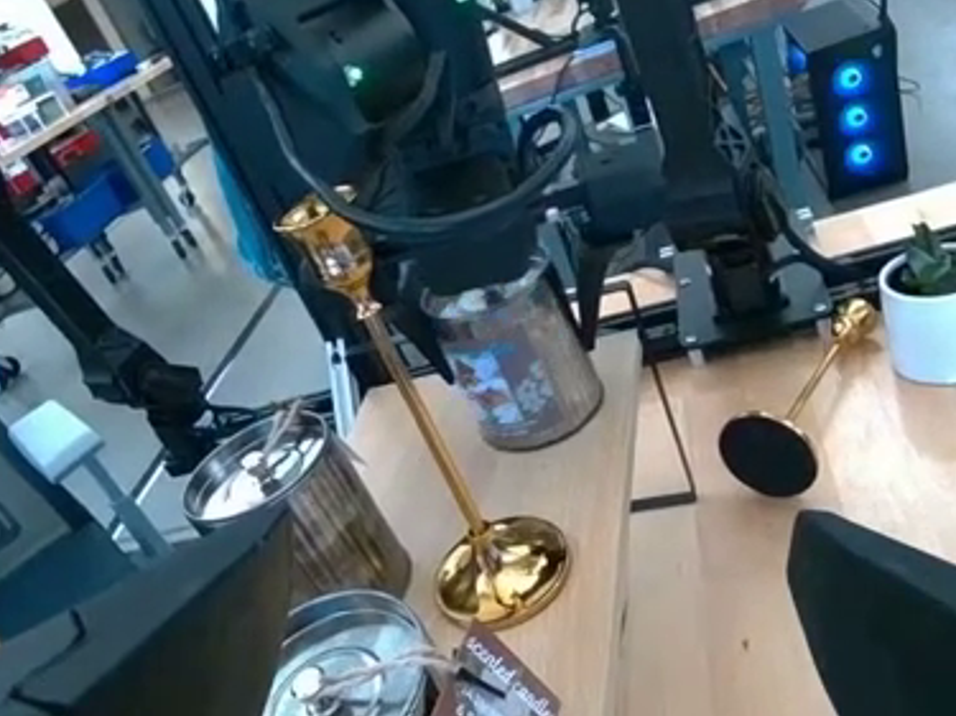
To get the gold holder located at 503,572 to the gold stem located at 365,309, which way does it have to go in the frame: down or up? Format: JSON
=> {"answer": "up"}
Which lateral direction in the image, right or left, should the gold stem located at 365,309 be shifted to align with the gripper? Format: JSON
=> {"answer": "right"}
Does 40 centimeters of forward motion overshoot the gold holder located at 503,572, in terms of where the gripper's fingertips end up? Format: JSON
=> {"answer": true}
